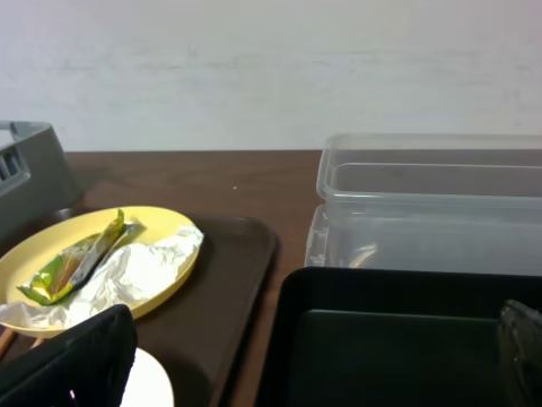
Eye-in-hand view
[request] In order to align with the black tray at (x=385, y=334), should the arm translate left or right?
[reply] right
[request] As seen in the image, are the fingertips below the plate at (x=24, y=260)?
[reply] yes
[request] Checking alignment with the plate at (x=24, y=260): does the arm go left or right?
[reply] left
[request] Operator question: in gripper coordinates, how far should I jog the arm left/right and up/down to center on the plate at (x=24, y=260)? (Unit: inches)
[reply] left 11.1 inches, then down 5.1 inches
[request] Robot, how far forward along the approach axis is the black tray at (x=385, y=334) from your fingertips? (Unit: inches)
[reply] 5.9 inches
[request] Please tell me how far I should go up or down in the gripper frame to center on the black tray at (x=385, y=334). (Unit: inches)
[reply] down 5.7 inches
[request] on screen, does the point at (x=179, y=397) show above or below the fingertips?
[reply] below
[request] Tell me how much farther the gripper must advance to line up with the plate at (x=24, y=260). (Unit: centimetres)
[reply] 22.7 centimetres
